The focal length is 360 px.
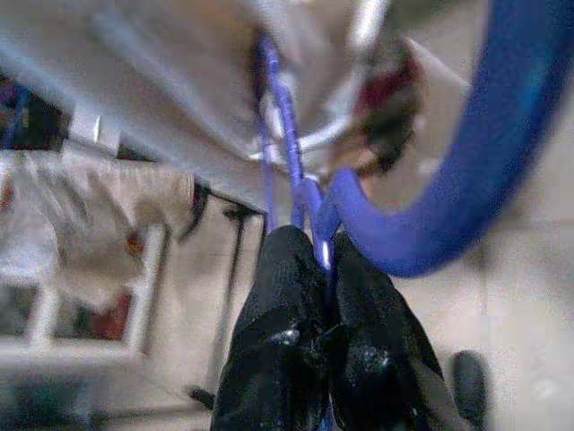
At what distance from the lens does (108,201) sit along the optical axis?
2.940 ft

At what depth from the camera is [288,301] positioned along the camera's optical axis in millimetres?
65

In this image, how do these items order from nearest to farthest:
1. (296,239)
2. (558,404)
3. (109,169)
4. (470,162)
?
(470,162)
(296,239)
(558,404)
(109,169)

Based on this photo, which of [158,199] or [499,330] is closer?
[499,330]

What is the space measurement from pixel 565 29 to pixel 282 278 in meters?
0.058

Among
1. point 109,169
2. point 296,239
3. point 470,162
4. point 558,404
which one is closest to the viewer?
point 470,162

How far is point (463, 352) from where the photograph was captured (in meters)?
0.674

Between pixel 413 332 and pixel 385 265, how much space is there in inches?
0.59

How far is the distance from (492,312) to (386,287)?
711mm

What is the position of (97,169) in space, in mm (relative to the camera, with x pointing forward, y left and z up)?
(847, 437, 101)

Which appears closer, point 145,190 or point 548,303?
point 548,303

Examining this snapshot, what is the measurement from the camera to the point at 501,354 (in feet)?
2.083

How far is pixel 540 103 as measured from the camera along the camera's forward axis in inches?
2.08

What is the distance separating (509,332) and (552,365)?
0.234 feet

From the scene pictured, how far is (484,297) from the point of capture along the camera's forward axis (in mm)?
674

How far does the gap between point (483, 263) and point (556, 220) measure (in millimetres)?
140

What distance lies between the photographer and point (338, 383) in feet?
0.206

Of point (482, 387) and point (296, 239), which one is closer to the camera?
point (296, 239)

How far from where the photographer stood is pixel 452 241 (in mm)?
59

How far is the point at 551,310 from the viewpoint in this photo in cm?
60.0

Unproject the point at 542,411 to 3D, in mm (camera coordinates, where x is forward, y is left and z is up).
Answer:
(578, -413, -318)

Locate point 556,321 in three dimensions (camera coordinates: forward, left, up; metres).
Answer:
(0.591, -0.448, -0.178)

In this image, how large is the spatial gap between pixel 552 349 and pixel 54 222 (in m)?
1.006
